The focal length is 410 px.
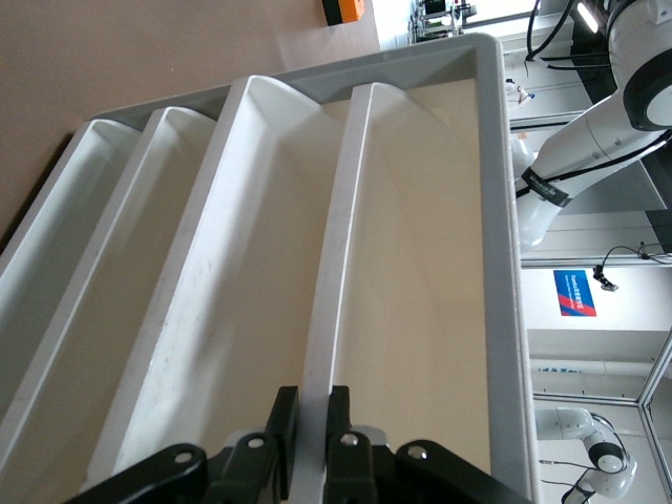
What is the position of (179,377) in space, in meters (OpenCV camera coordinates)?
(-0.068, 0.051, 0.172)

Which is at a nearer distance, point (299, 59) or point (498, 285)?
point (498, 285)

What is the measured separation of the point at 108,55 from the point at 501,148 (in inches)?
12.53

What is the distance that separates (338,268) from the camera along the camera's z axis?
17.2 centimetres

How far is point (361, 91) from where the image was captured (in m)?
0.220

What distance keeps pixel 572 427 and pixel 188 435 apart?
1347 mm

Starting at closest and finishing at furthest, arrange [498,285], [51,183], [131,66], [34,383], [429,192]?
[498,285] < [34,383] < [429,192] < [51,183] < [131,66]

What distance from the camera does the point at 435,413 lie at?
0.859 ft

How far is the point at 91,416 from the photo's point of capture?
19.6 centimetres

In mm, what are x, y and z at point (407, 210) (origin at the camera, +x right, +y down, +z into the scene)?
(41, -28, 246)

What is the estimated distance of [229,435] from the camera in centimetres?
18.3

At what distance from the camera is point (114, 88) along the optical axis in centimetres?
32.8

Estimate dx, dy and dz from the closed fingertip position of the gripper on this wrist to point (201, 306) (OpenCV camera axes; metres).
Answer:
(-0.053, -0.040, 0.021)

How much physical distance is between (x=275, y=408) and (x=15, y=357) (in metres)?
0.186

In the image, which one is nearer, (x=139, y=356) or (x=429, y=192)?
(x=139, y=356)

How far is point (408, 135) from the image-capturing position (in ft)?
0.743

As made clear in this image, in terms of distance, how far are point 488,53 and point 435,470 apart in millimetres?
189

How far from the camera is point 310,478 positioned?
132mm

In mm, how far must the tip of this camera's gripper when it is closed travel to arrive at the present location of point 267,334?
57

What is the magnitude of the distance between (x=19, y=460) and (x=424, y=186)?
235mm

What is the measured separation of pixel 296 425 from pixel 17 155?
0.832 ft

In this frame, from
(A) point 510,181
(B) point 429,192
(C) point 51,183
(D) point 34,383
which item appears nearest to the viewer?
(A) point 510,181

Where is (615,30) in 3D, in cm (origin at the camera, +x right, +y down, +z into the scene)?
(37.3, -30.4, 54.4)

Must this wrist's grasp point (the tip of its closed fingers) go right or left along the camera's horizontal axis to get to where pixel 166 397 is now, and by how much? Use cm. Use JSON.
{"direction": "left", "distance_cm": 6.0}

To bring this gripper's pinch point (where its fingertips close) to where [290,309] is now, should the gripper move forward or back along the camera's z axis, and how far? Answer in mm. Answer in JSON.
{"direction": "forward", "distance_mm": 58}

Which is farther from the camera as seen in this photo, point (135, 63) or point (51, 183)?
point (135, 63)

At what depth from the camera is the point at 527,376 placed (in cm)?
12.6
